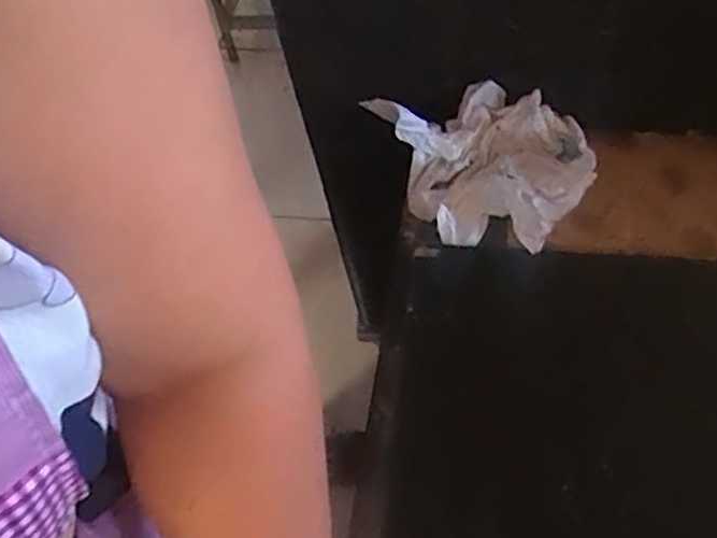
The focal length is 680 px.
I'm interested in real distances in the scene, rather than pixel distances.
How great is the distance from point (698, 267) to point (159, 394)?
1.683 feet

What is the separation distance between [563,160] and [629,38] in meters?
0.137

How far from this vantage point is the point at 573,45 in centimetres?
67.1

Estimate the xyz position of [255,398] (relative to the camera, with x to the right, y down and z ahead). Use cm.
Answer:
(-4.6, 5.8, 30.6)

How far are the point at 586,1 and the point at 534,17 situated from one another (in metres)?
0.049

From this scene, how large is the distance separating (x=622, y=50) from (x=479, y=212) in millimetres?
228

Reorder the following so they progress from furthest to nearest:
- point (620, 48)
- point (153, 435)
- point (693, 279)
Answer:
point (620, 48) → point (693, 279) → point (153, 435)

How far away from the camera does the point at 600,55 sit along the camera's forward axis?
26.99 inches

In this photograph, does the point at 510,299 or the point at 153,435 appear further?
the point at 510,299

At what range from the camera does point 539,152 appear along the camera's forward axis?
0.702 metres

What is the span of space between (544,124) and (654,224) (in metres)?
0.150

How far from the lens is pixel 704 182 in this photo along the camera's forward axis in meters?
0.677

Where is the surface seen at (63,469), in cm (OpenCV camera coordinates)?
(-9.2, 6.3, 22.0)

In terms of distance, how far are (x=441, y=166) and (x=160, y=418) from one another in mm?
474

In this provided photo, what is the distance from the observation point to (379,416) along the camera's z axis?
1.953 ft

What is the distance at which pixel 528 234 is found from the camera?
2.080ft

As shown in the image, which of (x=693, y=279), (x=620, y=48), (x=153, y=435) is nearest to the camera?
(x=153, y=435)

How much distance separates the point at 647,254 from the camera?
0.636 meters

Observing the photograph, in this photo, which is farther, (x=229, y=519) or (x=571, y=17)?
(x=571, y=17)

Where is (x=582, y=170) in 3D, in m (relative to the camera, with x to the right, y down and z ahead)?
(0.219, -0.096, 0.653)

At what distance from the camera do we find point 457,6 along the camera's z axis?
646mm

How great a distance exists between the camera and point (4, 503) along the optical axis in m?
0.203
